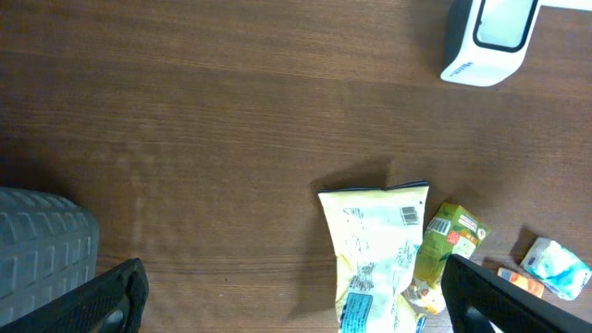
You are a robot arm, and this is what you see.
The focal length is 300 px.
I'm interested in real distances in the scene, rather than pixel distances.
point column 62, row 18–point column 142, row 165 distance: 220 millimetres
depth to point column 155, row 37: 400 millimetres
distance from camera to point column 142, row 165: 384 millimetres
